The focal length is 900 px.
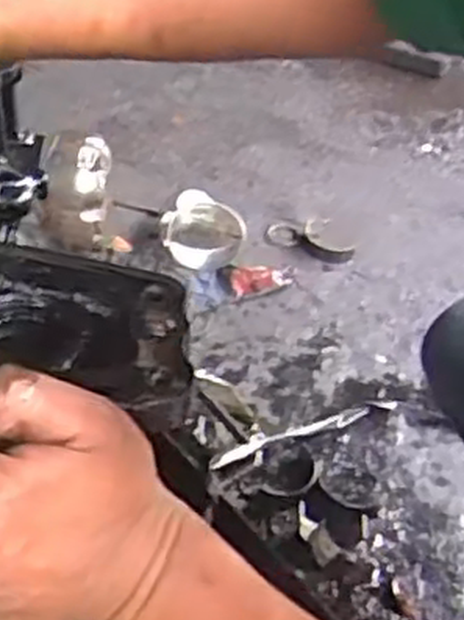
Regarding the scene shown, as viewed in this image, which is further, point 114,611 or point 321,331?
point 321,331

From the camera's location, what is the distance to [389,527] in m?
0.884

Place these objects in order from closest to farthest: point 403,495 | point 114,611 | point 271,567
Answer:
point 114,611, point 271,567, point 403,495

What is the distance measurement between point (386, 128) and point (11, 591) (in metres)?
1.228

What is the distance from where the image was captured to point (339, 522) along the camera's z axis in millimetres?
869

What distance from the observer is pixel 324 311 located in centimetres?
110.3

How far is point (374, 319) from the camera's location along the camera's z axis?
109.9 cm

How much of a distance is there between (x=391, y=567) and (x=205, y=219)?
49.1 cm

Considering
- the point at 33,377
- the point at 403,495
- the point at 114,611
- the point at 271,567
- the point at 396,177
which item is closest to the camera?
the point at 33,377

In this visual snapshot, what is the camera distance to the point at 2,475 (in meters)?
0.293

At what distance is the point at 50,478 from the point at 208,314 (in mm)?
774

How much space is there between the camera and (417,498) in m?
0.915

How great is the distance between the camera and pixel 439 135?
1406 mm

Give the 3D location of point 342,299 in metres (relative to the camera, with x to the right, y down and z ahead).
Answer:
(0.137, -0.015, 1.120)

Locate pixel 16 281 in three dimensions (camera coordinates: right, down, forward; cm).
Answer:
(-9.8, -1.3, 40.6)

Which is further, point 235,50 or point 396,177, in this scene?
point 396,177

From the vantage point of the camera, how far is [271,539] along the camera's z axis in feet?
2.801

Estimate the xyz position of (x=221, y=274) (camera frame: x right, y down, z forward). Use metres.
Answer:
(-0.014, -0.045, 1.109)

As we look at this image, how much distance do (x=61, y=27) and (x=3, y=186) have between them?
0.544 ft

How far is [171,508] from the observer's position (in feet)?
1.135

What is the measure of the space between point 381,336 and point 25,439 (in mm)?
814

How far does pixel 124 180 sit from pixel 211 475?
52.0 centimetres

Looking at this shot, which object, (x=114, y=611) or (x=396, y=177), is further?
(x=396, y=177)
